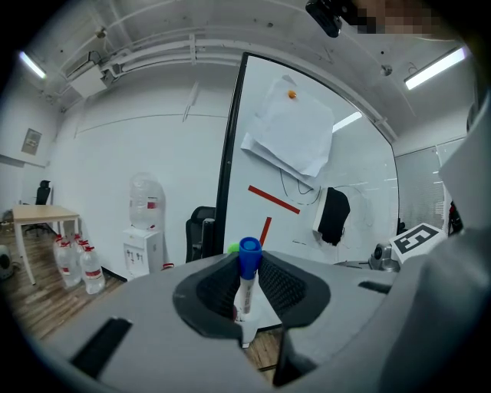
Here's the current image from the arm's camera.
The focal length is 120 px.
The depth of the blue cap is 4 inches.
